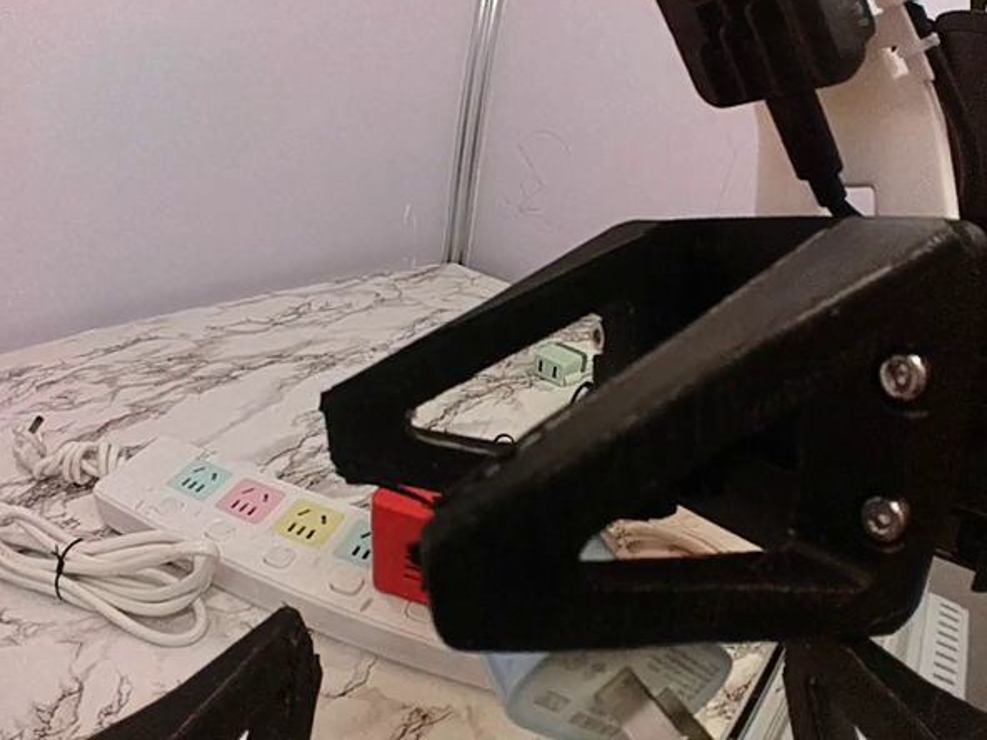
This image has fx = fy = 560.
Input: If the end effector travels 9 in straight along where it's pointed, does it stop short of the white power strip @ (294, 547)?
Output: No
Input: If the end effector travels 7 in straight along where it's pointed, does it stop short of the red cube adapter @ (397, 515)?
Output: No
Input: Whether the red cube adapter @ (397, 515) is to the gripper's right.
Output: No
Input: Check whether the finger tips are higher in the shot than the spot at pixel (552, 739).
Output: Yes.
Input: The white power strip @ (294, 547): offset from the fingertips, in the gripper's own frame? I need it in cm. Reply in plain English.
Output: The fingertips will meet the white power strip @ (294, 547) after a gripper-frame move of 13.6 cm to the left, 12.3 cm down and 14.1 cm forward.
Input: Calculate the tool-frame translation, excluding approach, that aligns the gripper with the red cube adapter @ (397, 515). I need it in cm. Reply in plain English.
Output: Aligning the claw with the red cube adapter @ (397, 515) in the gripper's own frame takes 6.6 cm to the left and 7.7 cm down.
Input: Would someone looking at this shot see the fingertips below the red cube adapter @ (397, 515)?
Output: Yes.
